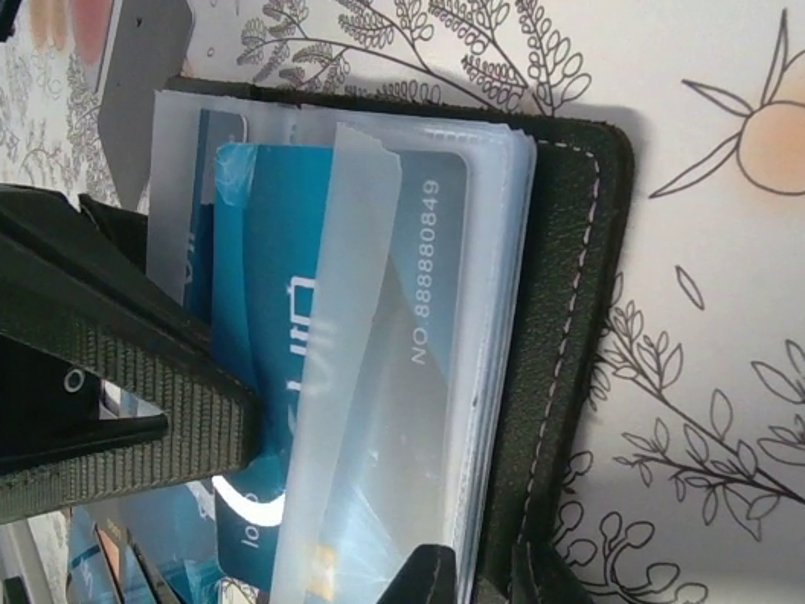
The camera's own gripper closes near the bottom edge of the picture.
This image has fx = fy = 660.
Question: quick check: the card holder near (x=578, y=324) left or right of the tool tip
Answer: Right

